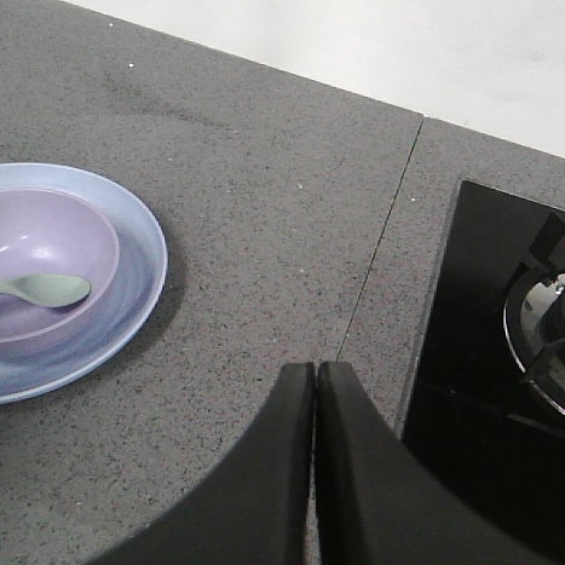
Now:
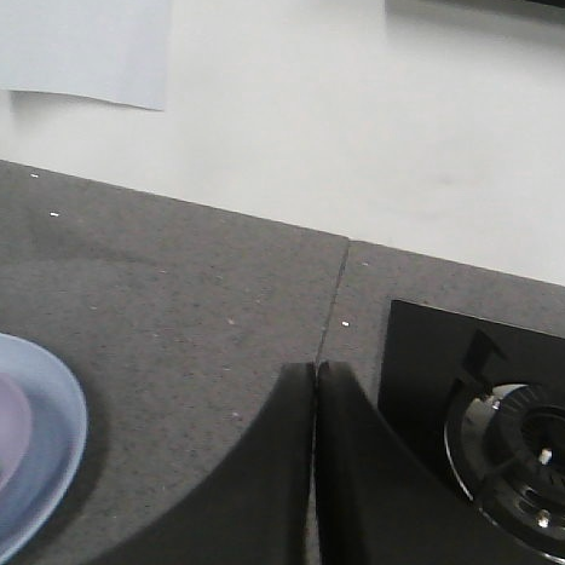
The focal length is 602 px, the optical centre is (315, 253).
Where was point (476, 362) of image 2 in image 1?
[544, 247]
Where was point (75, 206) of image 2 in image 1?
[152, 58]
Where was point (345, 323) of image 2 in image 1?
[413, 199]
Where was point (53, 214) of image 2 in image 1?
[130, 65]
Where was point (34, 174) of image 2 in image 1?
[110, 23]
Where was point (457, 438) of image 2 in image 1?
[516, 316]
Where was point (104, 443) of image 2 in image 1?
[181, 282]
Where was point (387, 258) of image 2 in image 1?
[462, 139]
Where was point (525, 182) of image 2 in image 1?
out of view
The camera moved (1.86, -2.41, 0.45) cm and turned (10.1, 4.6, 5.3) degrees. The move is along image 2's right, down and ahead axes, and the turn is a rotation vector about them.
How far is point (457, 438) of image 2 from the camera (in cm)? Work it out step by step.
Same point in image 1: (516, 316)
Lens distortion: small
Corrected for the turn = (516, 316) rotated by (-10.1, -4.6, -5.3) degrees = (479, 406)
Parallax in y = 406 - 438 = -32 px
Pixels from centre = 406 - 253 = 153 px
Depth = (focal length * move down - pixels from centre * move ahead) / parallax = (602 * (-2.41) - 153 * 0.45) / (-32) = (-1450.82 - 68.85) / (-32) = -1519.67 / (-32) = 47.5 cm
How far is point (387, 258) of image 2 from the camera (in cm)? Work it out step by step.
Same point in image 1: (462, 139)
Lens distortion: small
Corrected for the turn = (462, 139) rotated by (-10.1, -4.6, -5.3) degrees = (403, 237)
Parallax in y = 237 - 258 = -21 px
Pixels from centre = 237 - 253 = -16 px
Depth = (focal length * move down - pixels from centre * move ahead) / parallax = (602 * (-2.41) - (-16) * 0.45) / (-21) = (-1450.82 - (-7.2)) / (-21) = -1443.62 / (-21) = 68.7 cm
